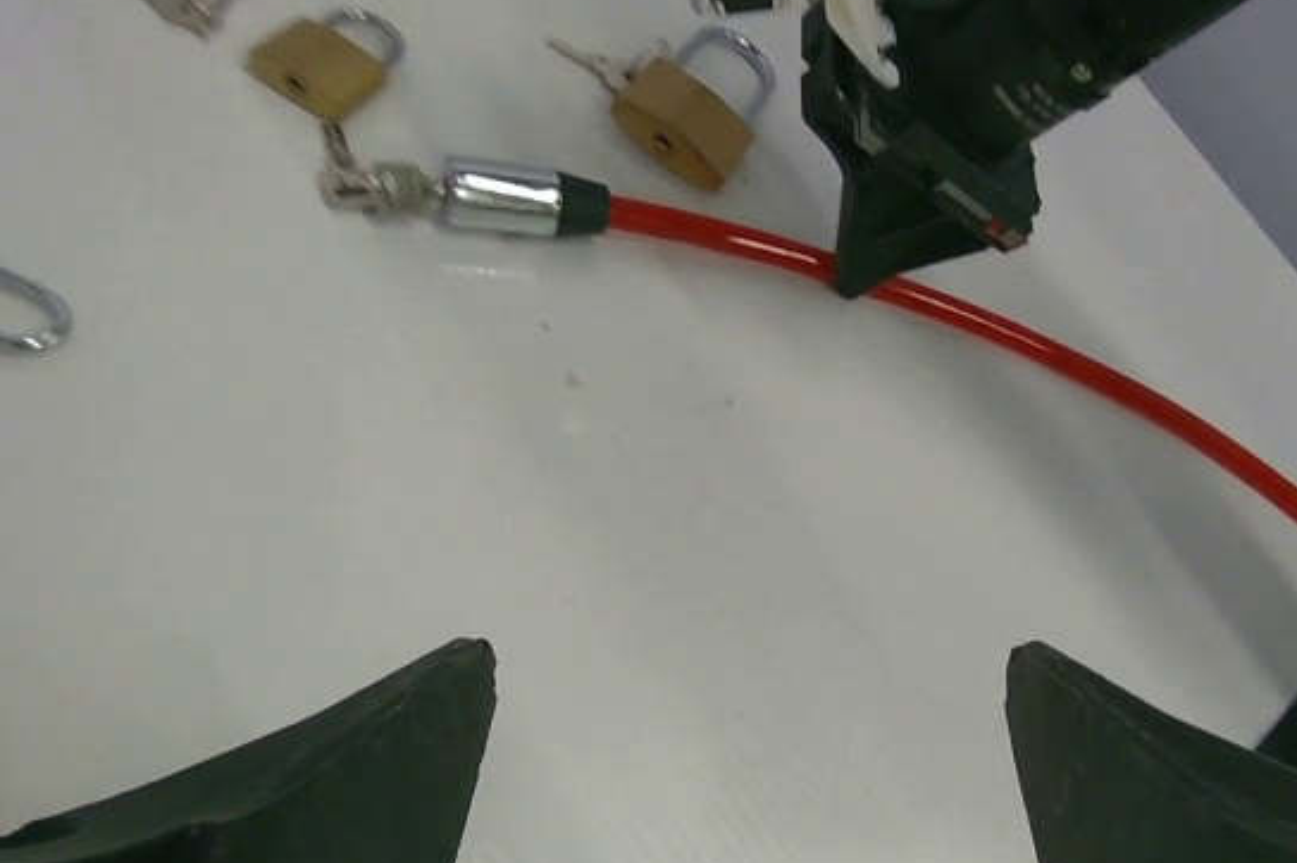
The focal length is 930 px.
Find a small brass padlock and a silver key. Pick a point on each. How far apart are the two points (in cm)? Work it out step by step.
Small brass padlock: at (311, 63), depth ≈ 33.0 cm
Silver key: at (182, 8), depth ≈ 32.9 cm
Offset in the image plane ≈ 5.0 cm
Depth offset = 33.0 − 32.9 = 0.1 cm
Total distance = √(offset in the image plane² + depth offset²) = √(5.0² + 0.1²) = 5.0 cm
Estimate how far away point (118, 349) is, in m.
0.270
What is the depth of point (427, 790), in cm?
12.1
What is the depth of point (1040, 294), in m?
0.483
